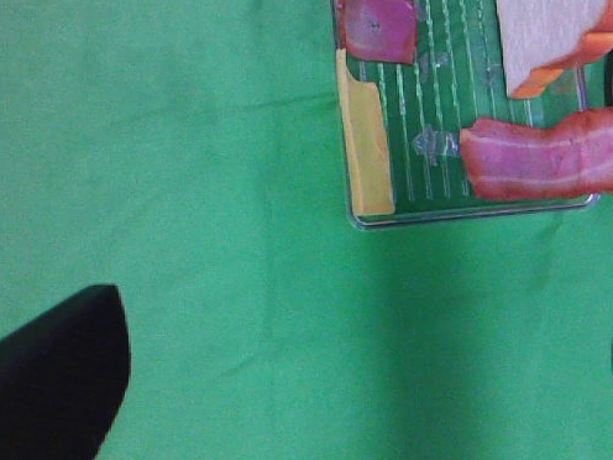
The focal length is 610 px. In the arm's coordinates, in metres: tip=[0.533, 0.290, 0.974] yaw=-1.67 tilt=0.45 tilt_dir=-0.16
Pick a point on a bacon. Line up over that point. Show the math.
Bacon: at (591, 153)
Where the gripper would land: (348, 252)
Error right in the image ≈ 0.125 m
Error up in the image ≈ 0.056 m
Image right, in the arm's axes = (cos(yaw), sin(yaw)) = (cos(-1.67), sin(-1.67)) = (-0.099, -0.995)
Image up, in the arm's axes = (-sin(yaw), cos(yaw)) = (0.995, -0.099)
Move = error right × image right + error up × image up = 0.125 × (-0.099, -0.995) + 0.056 × (0.995, -0.099) = (0.043, -0.130) m
Goal = tip + move = (0.533, 0.290) + (0.043, -0.130) = (0.576, 0.160) m
Distance to move = √(0.043² + (-0.130)²) = 0.137 m
Already lined up (within 0.02 m)? 0.137 ≥ 0.02, so no
